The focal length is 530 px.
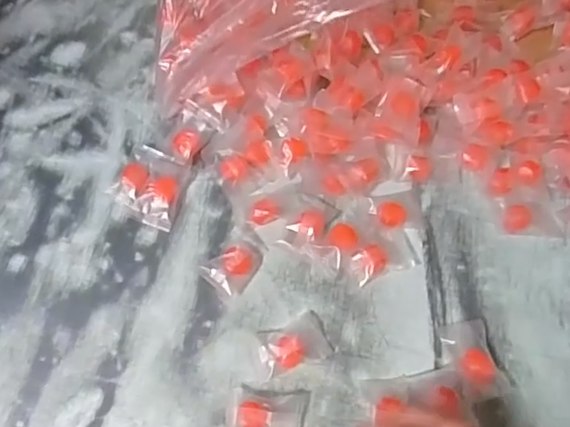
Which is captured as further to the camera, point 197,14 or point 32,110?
point 32,110

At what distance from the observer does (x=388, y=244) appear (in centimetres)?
40.0

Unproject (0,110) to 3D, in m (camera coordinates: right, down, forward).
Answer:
(-0.244, -0.088, 0.459)

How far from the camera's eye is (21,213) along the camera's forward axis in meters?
0.419

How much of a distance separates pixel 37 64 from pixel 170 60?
151mm

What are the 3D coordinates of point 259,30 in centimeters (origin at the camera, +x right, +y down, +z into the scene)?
(-1.9, -14.1, 40.7)

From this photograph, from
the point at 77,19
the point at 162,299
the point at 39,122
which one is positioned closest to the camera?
the point at 162,299

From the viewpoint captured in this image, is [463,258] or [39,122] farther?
[39,122]

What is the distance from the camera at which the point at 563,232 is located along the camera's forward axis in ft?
1.331

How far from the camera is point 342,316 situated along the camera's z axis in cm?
38.4

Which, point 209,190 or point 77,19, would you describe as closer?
point 209,190

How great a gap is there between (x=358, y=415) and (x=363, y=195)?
164 mm

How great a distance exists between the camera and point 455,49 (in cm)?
42.5

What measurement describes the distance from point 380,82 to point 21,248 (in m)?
0.313

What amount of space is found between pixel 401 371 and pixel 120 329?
20.1cm

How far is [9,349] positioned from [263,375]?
18.0 cm

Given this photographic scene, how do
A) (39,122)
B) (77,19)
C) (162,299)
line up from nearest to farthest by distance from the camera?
(162,299)
(39,122)
(77,19)

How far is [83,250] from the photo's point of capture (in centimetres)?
40.5

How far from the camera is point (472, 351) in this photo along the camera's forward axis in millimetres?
359

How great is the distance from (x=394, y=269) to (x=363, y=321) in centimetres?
4.5

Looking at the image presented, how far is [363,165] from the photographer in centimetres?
41.7

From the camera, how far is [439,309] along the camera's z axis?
0.383 meters

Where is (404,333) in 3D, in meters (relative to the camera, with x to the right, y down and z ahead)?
(0.086, 0.086, 0.378)
